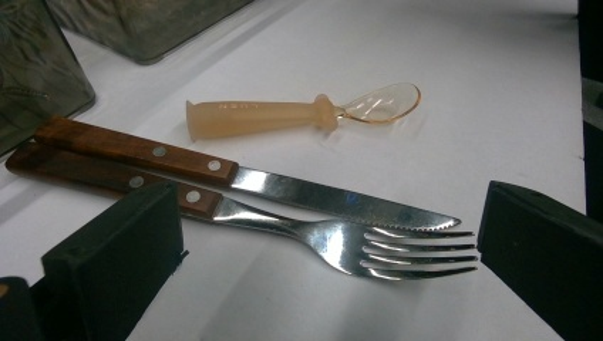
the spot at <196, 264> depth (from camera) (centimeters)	12.3
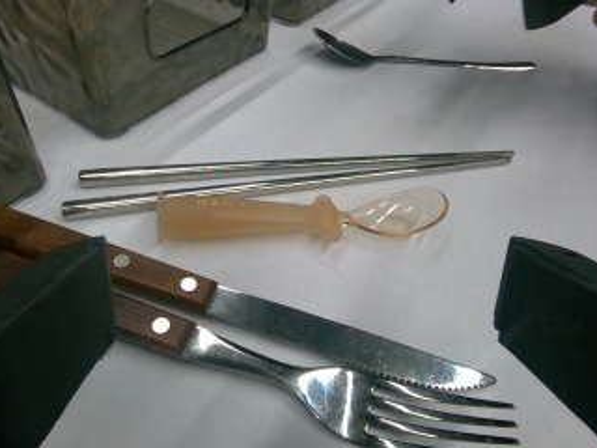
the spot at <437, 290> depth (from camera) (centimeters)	17.6
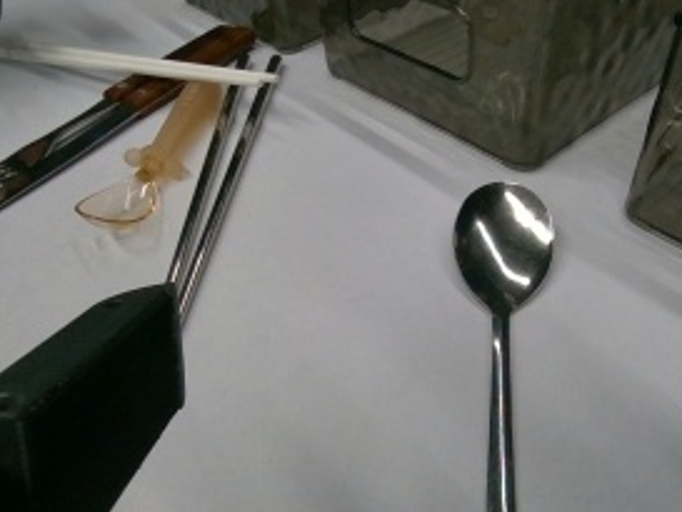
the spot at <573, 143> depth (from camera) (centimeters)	24.3
